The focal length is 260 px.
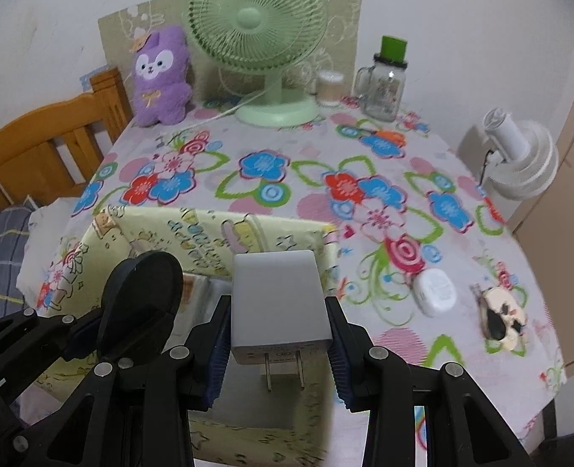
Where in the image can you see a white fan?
[520, 156]

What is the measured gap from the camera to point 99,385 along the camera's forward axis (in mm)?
53

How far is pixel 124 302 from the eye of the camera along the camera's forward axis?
3.78 inches

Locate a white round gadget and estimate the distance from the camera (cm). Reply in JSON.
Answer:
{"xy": [436, 291], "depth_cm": 22.8}

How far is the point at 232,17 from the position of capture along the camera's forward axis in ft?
0.854

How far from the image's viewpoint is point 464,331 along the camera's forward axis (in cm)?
21.7

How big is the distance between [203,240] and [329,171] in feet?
0.772

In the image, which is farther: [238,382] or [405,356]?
[405,356]

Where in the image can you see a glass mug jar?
[386, 84]

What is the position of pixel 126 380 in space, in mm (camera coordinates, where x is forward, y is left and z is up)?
(63, 53, -48)

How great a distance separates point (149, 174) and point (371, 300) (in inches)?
14.35

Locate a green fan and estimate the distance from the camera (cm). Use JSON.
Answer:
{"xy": [259, 21], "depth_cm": 26.6}

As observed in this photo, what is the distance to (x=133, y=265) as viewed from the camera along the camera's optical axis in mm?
103

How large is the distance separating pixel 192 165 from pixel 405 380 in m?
0.394

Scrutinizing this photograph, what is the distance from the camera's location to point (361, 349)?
8.1 cm

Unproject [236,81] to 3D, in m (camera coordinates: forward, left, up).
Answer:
(0.525, 0.115, 0.359)

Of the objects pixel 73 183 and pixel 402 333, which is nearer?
pixel 402 333

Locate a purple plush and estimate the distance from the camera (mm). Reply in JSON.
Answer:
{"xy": [160, 72], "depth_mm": 395}

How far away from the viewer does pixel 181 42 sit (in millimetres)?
392

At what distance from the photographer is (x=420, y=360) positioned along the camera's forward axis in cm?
20.2

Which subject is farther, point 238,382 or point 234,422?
point 238,382

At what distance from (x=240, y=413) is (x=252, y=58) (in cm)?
44.0

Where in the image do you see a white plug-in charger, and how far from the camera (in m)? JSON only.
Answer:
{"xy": [280, 299], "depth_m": 0.102}
